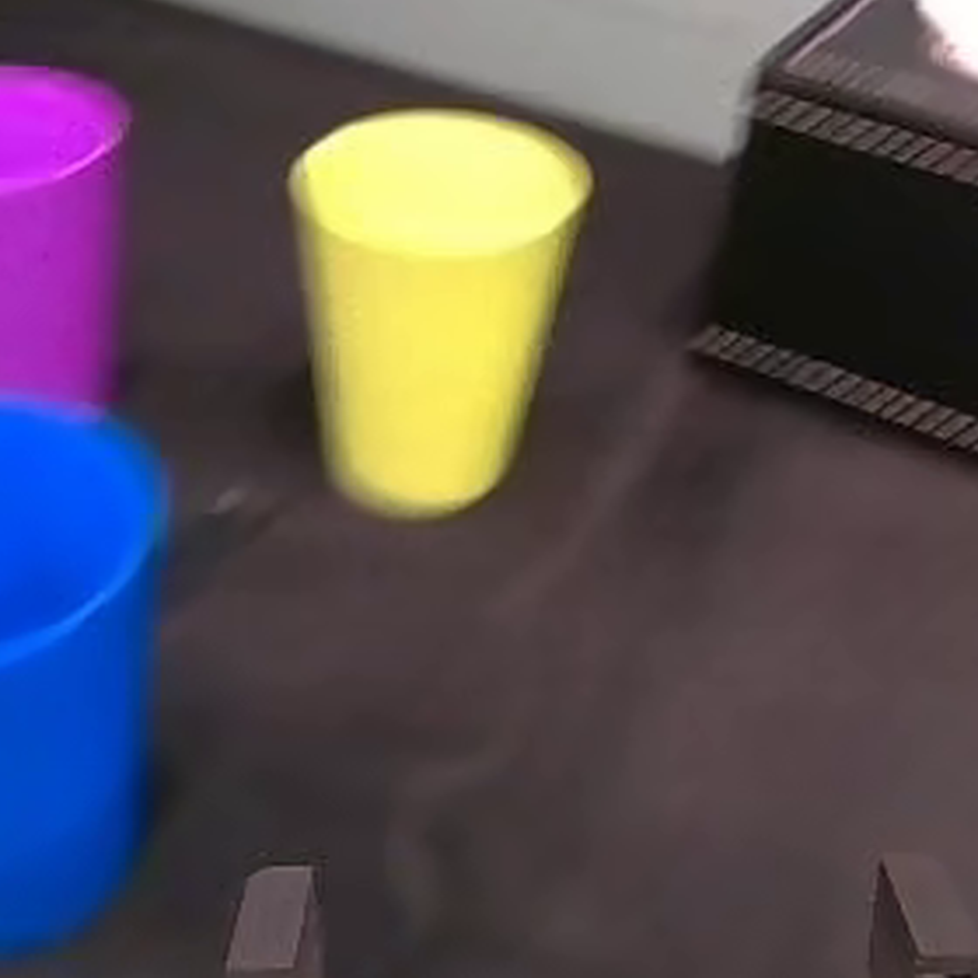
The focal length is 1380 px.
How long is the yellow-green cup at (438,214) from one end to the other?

approx. 99 mm

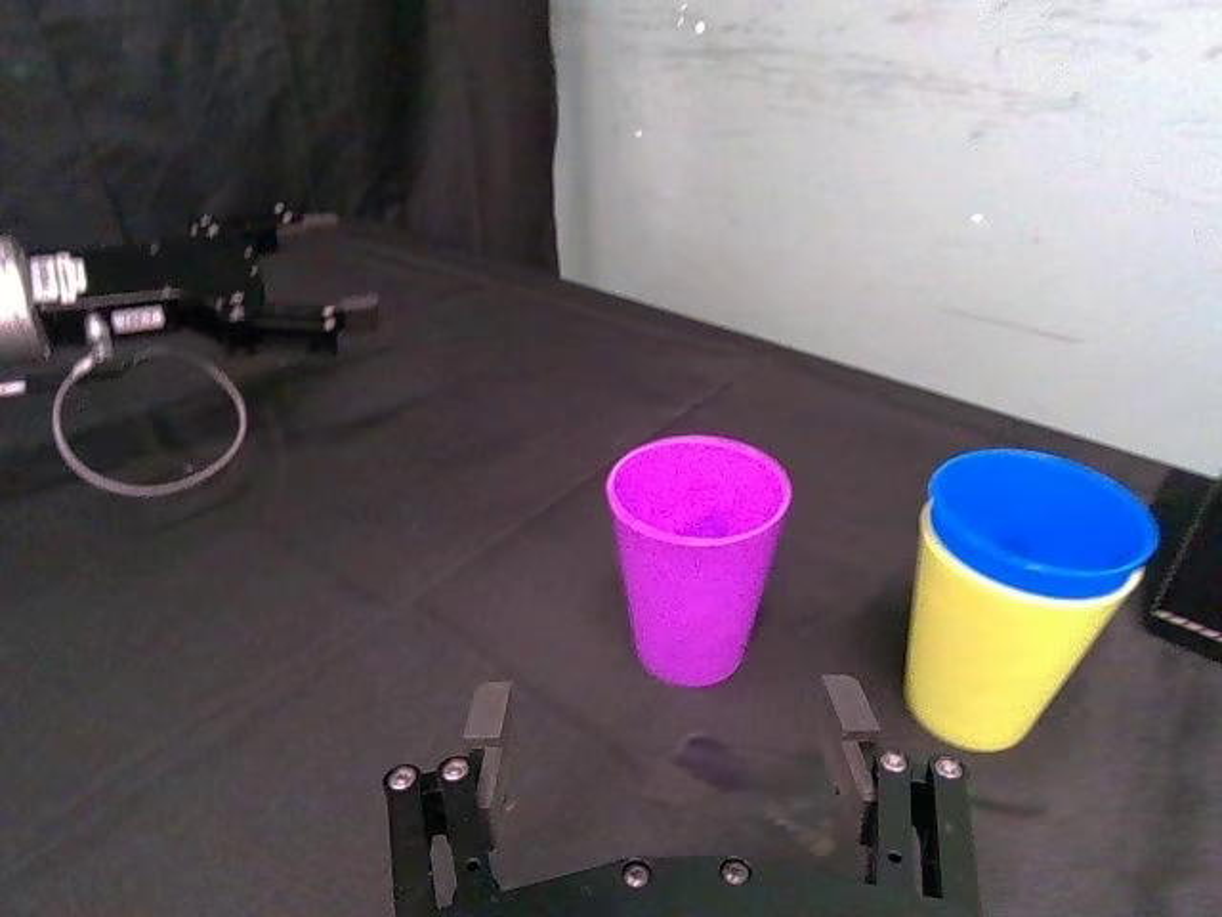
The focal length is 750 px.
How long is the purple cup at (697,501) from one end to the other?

approx. 94 mm

